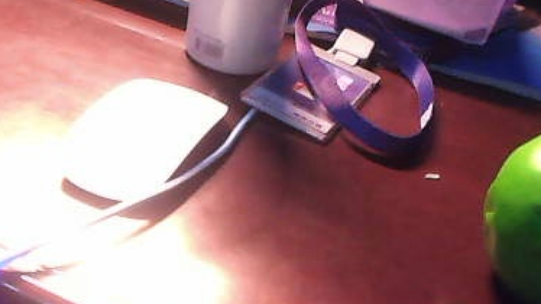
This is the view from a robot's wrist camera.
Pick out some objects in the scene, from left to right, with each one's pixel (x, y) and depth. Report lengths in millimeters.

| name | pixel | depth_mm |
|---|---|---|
| white computer mouse | [133, 138] | 335 |
| id card badge | [282, 93] | 412 |

